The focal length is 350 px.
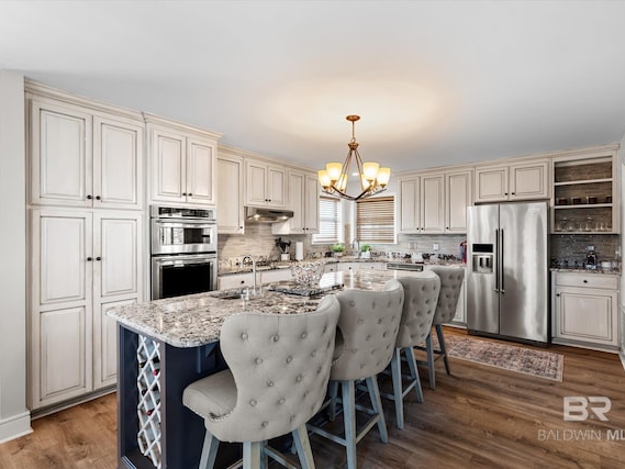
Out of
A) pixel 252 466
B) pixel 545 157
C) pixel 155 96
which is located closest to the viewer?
pixel 252 466

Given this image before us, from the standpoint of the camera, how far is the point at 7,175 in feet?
8.00

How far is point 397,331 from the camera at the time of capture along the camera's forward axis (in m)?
2.15

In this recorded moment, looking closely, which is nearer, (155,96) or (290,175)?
(155,96)

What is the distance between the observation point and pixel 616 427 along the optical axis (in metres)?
2.40

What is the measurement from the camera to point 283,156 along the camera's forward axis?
15.7 feet

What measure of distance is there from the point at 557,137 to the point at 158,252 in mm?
4343

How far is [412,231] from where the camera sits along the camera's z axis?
5.70 m

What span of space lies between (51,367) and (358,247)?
16.4 feet

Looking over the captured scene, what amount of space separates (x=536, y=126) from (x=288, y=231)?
130 inches

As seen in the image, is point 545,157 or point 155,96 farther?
point 545,157

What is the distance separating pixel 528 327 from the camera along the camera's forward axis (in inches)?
168

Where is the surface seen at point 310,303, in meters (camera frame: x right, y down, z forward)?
(-0.01, 0.42, 2.13)

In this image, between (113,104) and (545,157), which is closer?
(113,104)

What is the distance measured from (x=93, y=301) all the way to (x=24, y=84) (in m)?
1.66

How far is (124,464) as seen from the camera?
1.92 metres

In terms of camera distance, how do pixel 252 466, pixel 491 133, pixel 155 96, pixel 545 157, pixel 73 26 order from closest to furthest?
pixel 252 466 → pixel 73 26 → pixel 155 96 → pixel 491 133 → pixel 545 157

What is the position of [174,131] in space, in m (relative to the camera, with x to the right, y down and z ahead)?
(-1.33, -0.99, 3.43)

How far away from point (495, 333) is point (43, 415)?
4.75m

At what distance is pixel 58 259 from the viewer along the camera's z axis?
8.93 feet

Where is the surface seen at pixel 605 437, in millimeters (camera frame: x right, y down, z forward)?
(1951, 1352, 2289)

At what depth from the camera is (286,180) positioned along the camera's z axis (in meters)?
5.13

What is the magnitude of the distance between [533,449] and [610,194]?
377 cm
